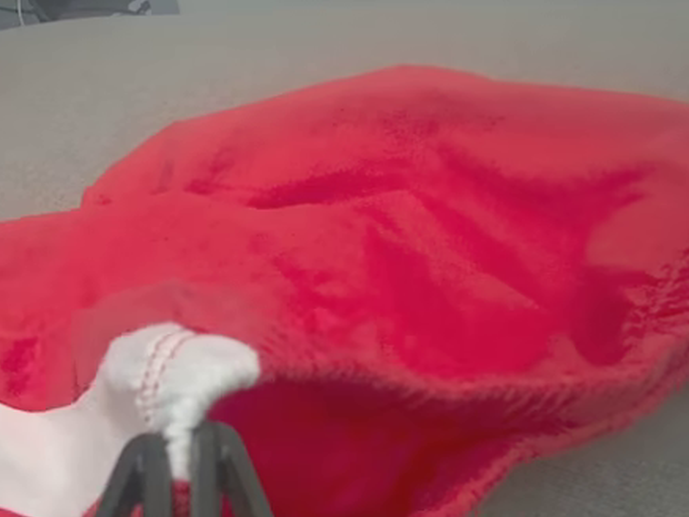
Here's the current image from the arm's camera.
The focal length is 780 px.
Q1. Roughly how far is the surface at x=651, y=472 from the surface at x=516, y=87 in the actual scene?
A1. 14.5 centimetres

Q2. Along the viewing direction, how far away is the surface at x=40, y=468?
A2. 21.4 centimetres

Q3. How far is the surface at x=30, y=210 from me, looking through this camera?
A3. 37.1 centimetres

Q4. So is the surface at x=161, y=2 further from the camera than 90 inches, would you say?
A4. no

